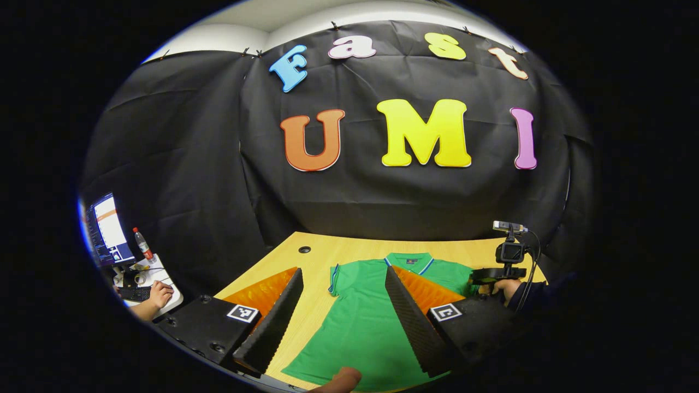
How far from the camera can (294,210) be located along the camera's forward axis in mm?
805

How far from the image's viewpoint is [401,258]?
0.564m

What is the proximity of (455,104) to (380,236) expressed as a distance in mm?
702

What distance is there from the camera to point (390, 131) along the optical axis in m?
0.598

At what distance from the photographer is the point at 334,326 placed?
316 millimetres

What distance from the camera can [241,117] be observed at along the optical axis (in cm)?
72.5

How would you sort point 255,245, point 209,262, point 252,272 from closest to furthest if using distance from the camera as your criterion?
point 252,272 < point 209,262 < point 255,245

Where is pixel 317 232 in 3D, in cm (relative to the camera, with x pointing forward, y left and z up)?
(81.3, 14.5, -18.1)

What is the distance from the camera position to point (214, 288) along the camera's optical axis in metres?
0.632

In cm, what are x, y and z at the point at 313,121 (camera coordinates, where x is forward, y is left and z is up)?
(69.0, 15.0, 38.8)

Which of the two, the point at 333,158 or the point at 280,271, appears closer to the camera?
the point at 280,271

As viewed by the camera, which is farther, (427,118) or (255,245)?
(255,245)

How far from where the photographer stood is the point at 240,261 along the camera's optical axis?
77.2cm

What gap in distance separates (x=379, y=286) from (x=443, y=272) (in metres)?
0.214

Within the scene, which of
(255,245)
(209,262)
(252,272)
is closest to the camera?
(252,272)

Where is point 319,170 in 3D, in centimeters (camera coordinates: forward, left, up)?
(72.5, 11.9, 14.3)

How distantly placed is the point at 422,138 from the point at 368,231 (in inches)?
18.84

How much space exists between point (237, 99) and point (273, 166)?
0.526 metres

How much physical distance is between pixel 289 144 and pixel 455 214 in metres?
0.797

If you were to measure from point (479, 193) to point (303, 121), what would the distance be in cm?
82.5

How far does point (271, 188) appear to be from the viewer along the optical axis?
2.621 feet

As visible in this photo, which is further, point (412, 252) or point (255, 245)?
point (255, 245)

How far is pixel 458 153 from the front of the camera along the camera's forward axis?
0.533 m
